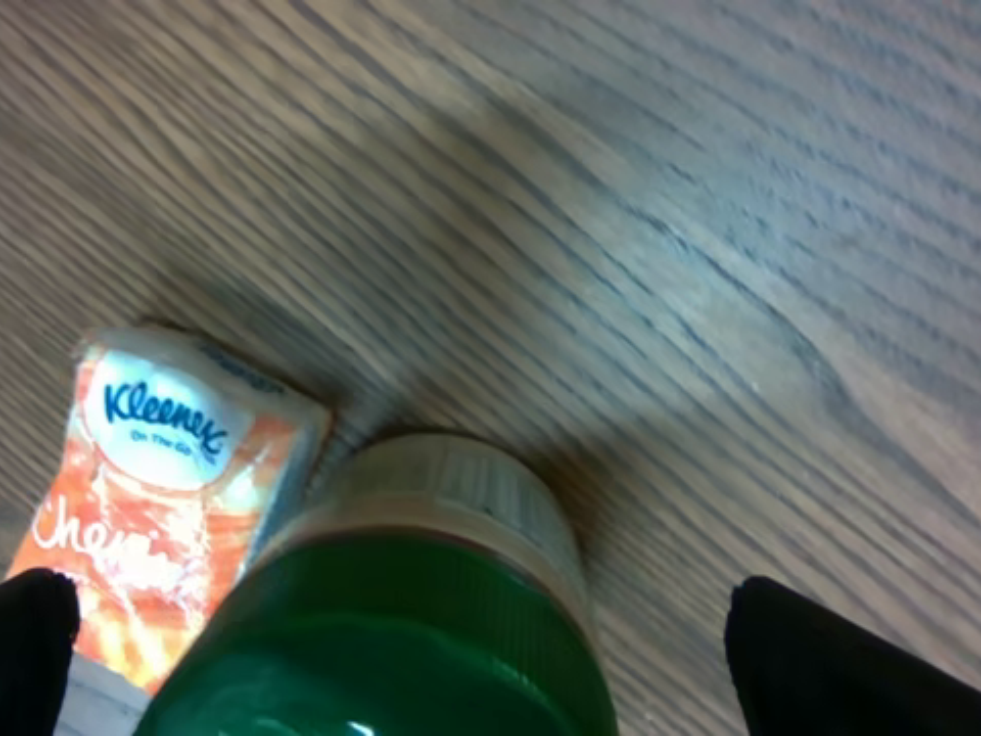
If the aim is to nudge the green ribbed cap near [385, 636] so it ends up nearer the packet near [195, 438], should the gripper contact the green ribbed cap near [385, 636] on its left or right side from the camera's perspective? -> Right.
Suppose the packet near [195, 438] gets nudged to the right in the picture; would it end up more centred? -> Yes.
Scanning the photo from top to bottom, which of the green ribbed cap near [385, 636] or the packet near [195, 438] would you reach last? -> The green ribbed cap.
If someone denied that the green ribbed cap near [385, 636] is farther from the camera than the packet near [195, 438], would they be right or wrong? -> Right.
